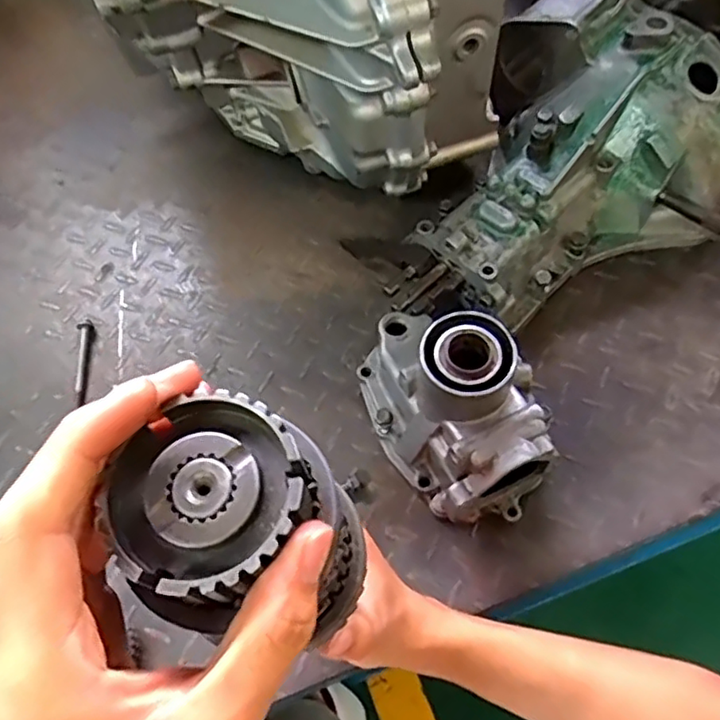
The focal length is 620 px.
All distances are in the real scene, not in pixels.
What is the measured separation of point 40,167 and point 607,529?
2.377 feet

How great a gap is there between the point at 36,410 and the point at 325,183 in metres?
0.375

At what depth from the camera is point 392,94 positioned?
46.5 cm

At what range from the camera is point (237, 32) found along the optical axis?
0.484m

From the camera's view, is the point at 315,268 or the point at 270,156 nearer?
the point at 315,268

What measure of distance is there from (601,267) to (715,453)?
203 mm

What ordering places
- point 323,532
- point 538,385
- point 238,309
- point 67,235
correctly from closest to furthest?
1. point 323,532
2. point 538,385
3. point 238,309
4. point 67,235

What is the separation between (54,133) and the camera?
77.2 cm

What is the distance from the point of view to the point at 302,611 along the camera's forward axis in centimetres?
16.6

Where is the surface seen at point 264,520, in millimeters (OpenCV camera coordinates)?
(-27, 45, 176)

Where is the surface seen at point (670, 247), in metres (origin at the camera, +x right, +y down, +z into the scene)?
(0.302, -0.110, 0.608)

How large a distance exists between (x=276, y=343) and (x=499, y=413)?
0.241 metres

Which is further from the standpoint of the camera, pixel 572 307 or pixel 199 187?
pixel 199 187

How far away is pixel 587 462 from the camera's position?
519mm

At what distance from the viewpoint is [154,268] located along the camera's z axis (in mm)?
658

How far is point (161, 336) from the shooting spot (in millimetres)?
614

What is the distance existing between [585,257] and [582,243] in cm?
3.1

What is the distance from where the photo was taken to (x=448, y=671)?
1.290ft

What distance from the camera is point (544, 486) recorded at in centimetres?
50.9

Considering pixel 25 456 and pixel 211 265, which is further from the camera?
pixel 211 265

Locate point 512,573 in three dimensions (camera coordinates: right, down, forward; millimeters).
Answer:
(117, 164, 479)

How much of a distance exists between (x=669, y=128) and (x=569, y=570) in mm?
382

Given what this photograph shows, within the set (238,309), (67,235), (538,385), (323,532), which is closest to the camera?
(323,532)
